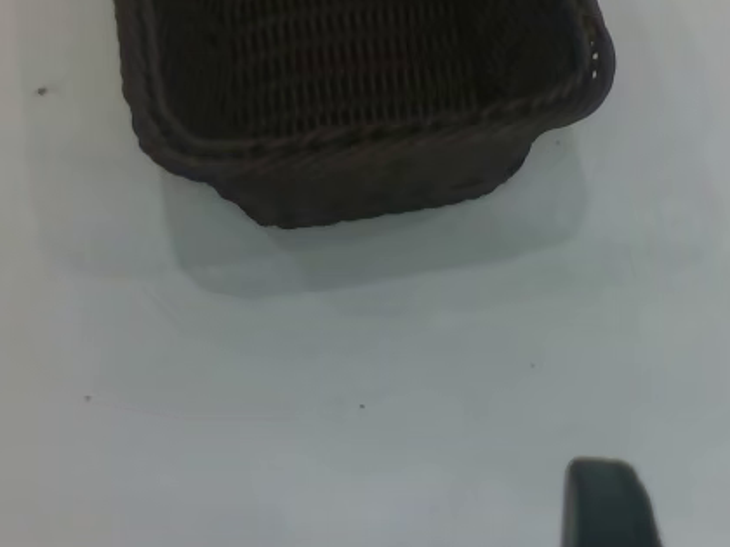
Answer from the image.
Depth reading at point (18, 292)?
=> 482 mm
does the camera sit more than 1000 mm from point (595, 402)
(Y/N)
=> N
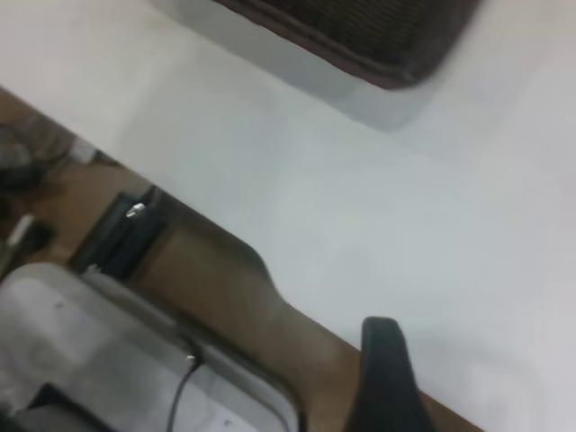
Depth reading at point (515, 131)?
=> 478 mm
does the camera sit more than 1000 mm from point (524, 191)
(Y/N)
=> N
